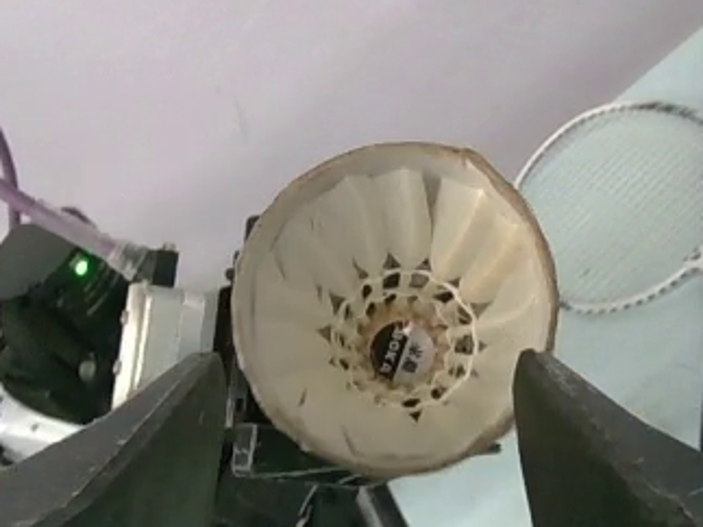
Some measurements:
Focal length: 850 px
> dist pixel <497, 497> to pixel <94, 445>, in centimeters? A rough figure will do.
56 cm
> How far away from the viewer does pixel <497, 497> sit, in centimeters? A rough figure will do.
62 cm
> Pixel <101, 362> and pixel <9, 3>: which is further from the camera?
Pixel <9, 3>
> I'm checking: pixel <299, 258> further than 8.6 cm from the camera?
Yep
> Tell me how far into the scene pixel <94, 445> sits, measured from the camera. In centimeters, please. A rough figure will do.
10 cm
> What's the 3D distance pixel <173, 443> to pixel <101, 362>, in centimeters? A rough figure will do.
32 cm
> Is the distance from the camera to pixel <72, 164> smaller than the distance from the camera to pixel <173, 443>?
Nope
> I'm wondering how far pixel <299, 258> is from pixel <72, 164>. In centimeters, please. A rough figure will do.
68 cm
